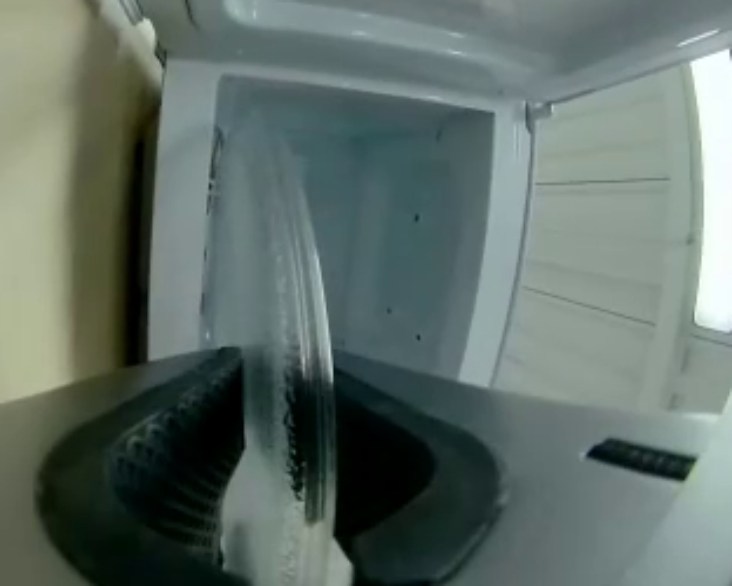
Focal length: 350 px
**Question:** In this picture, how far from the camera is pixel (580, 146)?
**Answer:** From where the picture was taken, pixel (580, 146) is about 2.28 m away.

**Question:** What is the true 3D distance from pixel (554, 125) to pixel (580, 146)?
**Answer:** Measured point to point, pixel (554, 125) and pixel (580, 146) are 0.29 m apart.

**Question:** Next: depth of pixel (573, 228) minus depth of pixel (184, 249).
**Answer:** Relative to the camera, pixel (573, 228) is deeper than pixel (184, 249) by 2.29 m.

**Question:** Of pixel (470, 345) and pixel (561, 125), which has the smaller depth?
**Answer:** Checking pixel (470, 345) against pixel (561, 125), the one with less depth is pixel (470, 345).

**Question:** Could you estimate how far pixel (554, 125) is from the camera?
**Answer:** The depth of pixel (554, 125) is 2.44 m.

